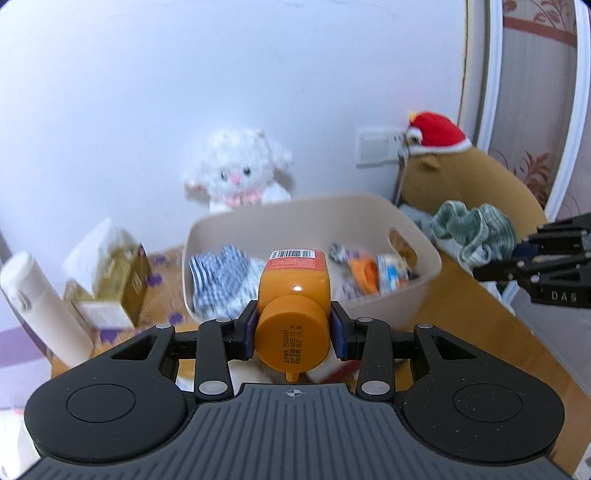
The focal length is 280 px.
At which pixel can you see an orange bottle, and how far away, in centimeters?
[293,291], 12.6 centimeters

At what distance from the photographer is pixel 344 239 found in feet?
1.545

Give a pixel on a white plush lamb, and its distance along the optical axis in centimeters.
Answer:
(240, 173), 38.9 centimeters

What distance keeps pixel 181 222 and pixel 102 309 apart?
233 millimetres

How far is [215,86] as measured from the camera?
391 mm

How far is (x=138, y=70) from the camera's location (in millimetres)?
318

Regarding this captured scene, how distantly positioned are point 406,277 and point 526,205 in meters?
0.436

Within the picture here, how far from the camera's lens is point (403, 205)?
2.129 ft

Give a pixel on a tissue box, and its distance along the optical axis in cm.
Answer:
[114,288], 33.5 cm

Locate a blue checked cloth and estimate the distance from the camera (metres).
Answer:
(221, 280), 0.291 metres

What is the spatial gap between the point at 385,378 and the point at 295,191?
0.535 m

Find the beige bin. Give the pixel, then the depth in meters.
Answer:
(424,254), 0.332 meters

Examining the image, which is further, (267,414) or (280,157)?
(280,157)

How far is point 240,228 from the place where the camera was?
0.408 m

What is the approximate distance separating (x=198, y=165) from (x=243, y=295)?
0.739ft

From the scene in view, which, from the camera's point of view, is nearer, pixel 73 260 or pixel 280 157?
pixel 73 260

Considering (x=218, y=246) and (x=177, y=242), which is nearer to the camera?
(x=218, y=246)

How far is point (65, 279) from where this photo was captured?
426 millimetres

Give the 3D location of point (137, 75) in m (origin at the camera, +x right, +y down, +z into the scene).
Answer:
(-0.245, -0.261, 0.322)

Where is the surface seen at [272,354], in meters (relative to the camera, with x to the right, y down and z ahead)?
(-0.010, 0.051, 0.117)

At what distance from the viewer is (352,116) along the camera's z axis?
53.4cm

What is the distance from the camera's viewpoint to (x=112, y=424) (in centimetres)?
4.0
